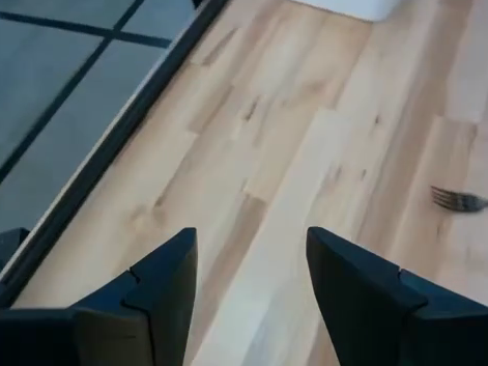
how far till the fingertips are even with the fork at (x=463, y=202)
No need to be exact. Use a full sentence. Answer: Along where the gripper points, the separation between its tips and the fork at (x=463, y=202) is 9in.
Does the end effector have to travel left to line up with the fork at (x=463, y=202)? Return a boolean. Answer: False
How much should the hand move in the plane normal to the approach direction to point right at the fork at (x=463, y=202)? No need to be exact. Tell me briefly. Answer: Go 9in to the right and 3in down.
